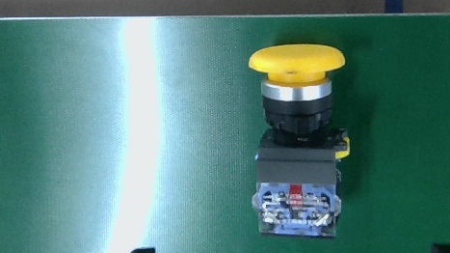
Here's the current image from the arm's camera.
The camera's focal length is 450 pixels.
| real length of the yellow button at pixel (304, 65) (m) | 0.041 |
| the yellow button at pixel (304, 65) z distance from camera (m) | 0.180 |
